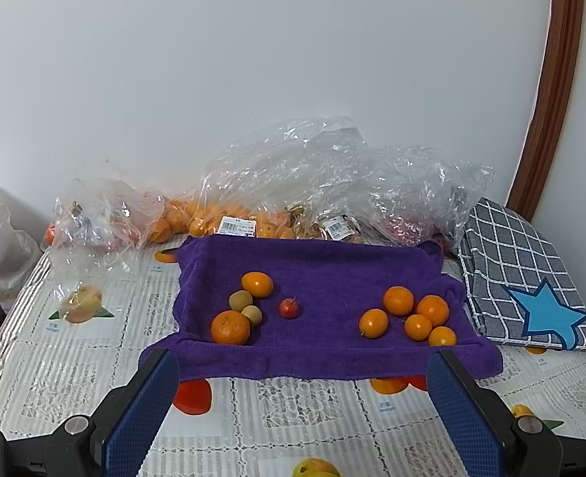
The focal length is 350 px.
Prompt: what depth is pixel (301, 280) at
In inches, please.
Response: 18.6

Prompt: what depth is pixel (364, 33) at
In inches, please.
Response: 20.3

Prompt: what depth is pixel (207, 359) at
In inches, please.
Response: 12.4

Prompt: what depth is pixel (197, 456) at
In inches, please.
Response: 9.7

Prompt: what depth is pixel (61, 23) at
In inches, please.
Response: 16.1

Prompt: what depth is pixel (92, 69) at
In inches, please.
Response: 18.3

